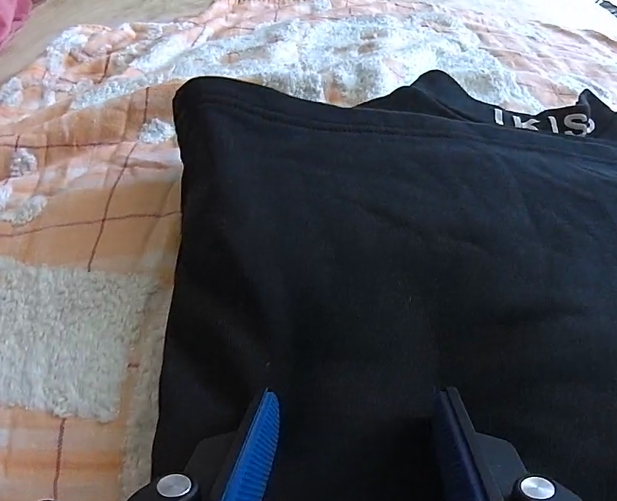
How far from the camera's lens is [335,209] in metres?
0.163

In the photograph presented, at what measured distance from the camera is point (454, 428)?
91 mm

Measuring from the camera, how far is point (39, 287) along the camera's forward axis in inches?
6.77

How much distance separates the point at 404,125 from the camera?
0.689 ft

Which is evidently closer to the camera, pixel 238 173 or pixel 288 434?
pixel 288 434

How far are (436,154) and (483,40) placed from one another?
30.9cm

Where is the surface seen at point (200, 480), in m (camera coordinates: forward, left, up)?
(0.076, 0.022, -0.043)

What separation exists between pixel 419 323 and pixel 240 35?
331 mm

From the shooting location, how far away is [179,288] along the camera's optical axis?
0.145 meters

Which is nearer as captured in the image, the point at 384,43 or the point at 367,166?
the point at 367,166

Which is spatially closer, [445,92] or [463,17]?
[445,92]

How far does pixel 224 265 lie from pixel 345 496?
81 mm

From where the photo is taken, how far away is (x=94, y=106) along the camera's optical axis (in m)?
0.245

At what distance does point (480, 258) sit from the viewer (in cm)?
14.7

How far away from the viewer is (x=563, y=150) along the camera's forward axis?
22.4 cm

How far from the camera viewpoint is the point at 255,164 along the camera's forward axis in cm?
17.4

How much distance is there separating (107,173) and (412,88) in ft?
0.581

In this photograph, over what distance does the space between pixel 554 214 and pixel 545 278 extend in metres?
0.042

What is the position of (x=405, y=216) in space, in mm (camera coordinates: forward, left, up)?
(160, -35, 12)

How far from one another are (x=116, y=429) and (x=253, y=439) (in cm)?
7.0

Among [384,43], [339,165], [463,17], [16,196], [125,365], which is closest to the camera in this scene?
[125,365]

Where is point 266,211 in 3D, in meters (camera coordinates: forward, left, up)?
(0.159, 0.015, 0.014)

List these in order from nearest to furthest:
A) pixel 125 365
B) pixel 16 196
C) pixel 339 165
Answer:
pixel 125 365
pixel 339 165
pixel 16 196
